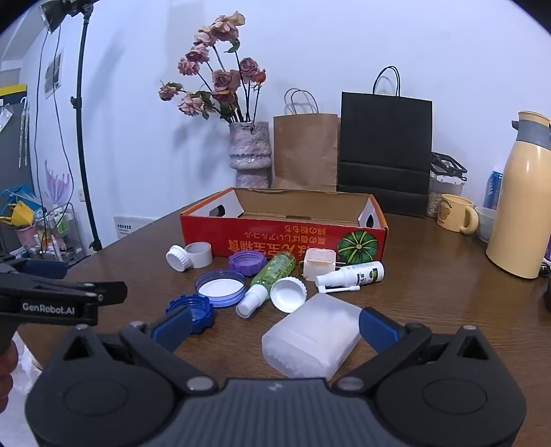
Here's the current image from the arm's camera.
Prompt: From the camera's view, can you rule out the yellow mug at (454,213) being to the left of the white spray bottle at (351,275)?
Response: yes

Prompt: Pulling the yellow mug at (454,213) to centre it in the picture: is the trailing edge its right or left side?
Response: right

